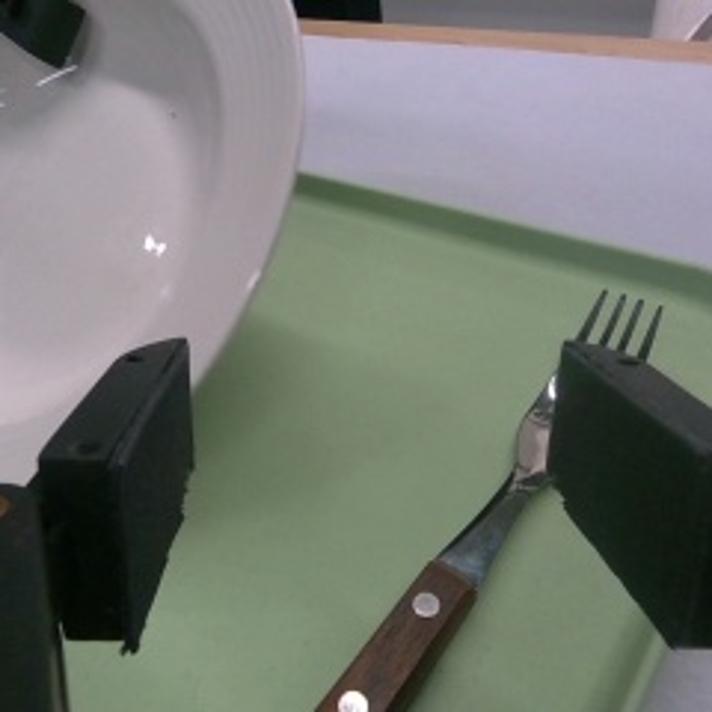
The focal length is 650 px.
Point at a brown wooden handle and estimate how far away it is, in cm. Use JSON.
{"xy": [387, 674], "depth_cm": 13.5}
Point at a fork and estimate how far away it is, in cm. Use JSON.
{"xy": [461, 568], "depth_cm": 15.4}
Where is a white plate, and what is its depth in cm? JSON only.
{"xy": [48, 206], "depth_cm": 21.8}
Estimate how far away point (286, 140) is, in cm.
16.1
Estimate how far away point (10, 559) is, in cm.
5.8
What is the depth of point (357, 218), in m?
0.293
